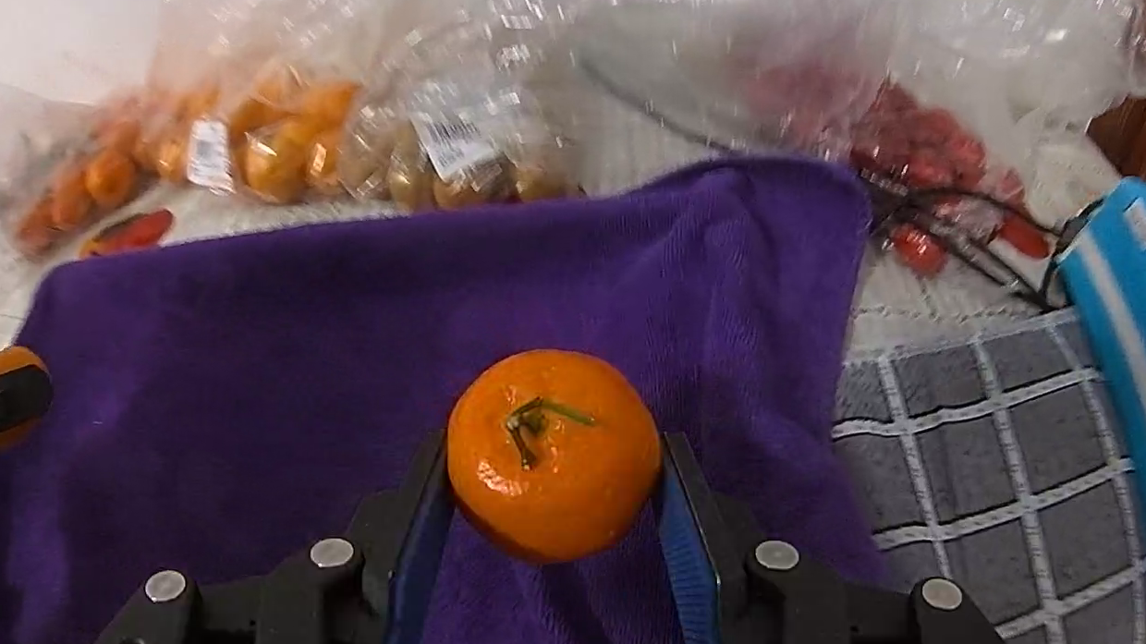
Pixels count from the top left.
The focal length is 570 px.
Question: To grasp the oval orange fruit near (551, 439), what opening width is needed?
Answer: I'd put it at 0.039 metres.

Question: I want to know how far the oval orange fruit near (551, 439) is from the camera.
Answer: Close to 0.095 metres.

